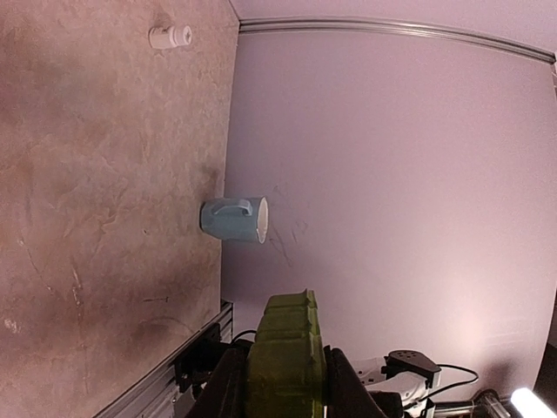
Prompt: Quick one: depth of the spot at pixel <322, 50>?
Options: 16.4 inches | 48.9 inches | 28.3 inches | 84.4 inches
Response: 28.3 inches

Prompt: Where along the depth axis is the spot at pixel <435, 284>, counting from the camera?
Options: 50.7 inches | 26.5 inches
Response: 26.5 inches

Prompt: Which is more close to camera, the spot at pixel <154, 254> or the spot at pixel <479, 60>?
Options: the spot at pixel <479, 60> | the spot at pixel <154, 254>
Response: the spot at pixel <154, 254>

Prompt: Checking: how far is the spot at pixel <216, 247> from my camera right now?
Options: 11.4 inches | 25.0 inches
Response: 25.0 inches

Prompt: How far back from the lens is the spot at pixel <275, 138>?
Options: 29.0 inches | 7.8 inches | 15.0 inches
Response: 29.0 inches

